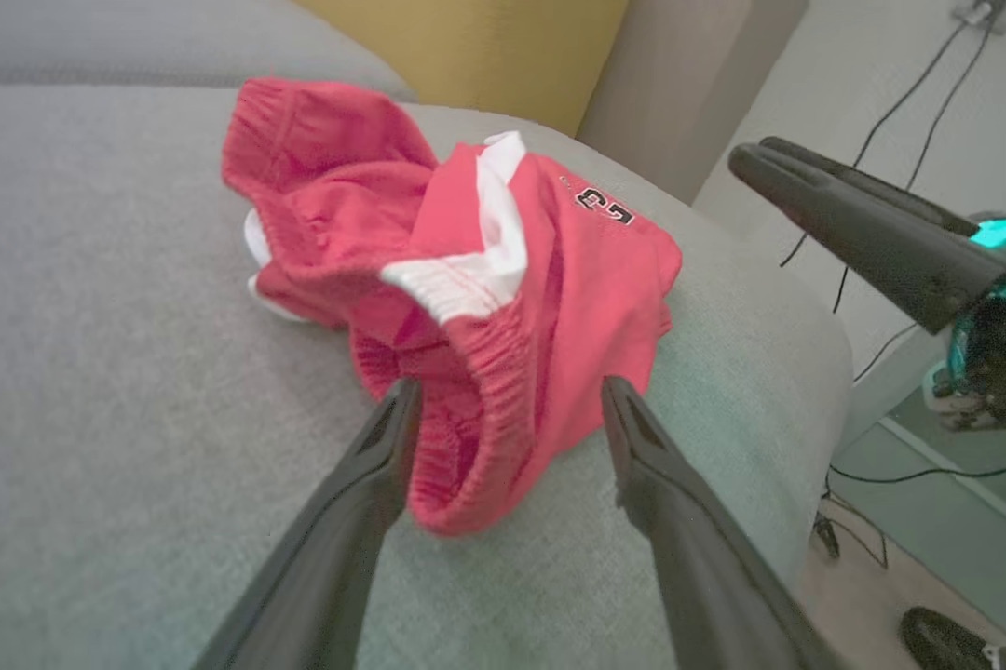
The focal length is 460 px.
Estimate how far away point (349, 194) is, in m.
0.160
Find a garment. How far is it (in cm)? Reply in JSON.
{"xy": [494, 275], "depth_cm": 11.2}
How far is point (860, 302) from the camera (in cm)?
87.4
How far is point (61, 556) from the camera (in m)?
0.096
